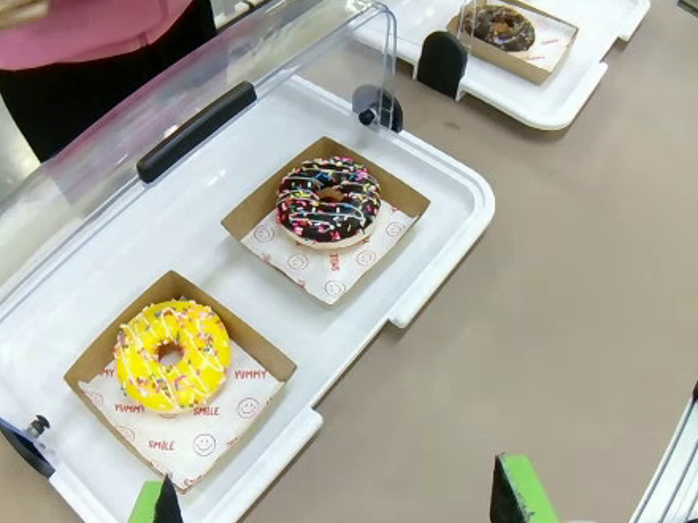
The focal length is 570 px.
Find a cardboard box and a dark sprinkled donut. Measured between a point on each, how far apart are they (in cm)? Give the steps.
Cardboard box: pixel (254, 213), depth: about 51.6 cm
Dark sprinkled donut: pixel (329, 197), depth: about 49.7 cm
Offset across the image: about 6.8 cm
Depth offset = 51.6 - 49.7 = 1.9 cm
Distance = sqrt(offset across the image^2 + depth offset^2) = sqrt(6.8^2 + 1.9^2) = 7.1 cm
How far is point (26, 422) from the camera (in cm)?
42.0
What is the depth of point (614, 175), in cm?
57.0
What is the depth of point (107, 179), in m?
0.315
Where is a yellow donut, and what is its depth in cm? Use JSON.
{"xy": [187, 327], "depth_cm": 44.3}
